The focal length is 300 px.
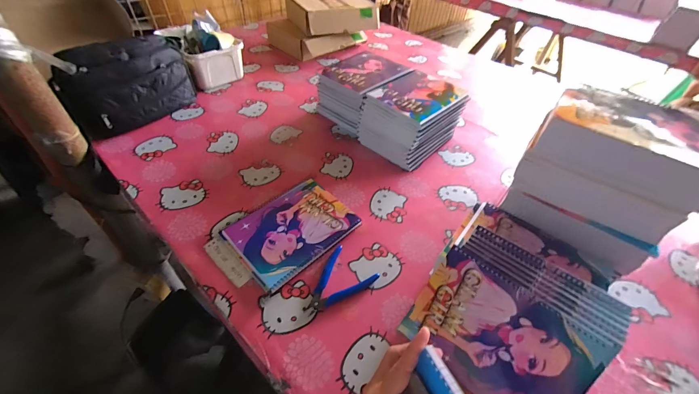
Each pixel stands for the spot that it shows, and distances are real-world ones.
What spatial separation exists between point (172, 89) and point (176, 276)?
591 millimetres

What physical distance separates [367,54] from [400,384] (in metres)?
0.759

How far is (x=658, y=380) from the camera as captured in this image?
40.6 centimetres

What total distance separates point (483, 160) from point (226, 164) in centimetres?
59.0

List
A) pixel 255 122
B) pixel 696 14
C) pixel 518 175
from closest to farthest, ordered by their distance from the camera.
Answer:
1. pixel 518 175
2. pixel 255 122
3. pixel 696 14

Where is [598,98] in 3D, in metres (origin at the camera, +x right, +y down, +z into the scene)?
(0.371, -0.147, 0.443)

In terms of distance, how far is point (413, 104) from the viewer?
2.070 ft

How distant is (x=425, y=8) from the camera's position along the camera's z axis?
2.122m

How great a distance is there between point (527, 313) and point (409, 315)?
0.485 ft

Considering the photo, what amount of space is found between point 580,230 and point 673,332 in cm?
20.5

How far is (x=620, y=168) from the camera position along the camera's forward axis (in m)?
0.395

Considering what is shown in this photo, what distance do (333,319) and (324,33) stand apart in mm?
927

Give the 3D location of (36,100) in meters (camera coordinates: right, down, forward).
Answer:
(-0.554, -0.170, 0.528)

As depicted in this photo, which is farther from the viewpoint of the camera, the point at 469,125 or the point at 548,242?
the point at 469,125

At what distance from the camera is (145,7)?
1.055 metres

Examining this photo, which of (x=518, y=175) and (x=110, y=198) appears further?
(x=110, y=198)

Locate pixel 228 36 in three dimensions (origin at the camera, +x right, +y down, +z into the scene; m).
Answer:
(-0.349, -0.462, 0.860)

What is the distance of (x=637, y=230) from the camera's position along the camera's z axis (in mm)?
410

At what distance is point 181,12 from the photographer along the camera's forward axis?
1.134 m

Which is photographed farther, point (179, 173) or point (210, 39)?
point (210, 39)

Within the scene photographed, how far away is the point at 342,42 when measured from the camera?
1.055 metres

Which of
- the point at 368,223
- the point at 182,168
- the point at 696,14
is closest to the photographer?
the point at 368,223

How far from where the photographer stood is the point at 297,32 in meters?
1.021
